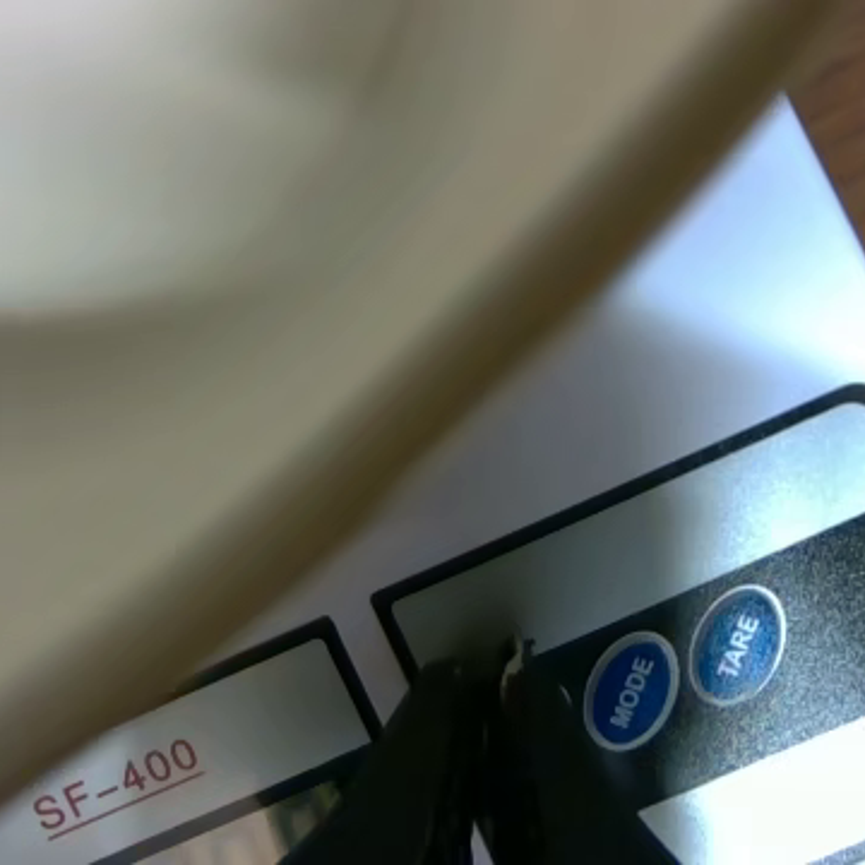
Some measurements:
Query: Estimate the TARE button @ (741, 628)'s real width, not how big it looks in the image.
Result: 11 millimetres.
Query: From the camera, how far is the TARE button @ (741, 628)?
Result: 96 millimetres.
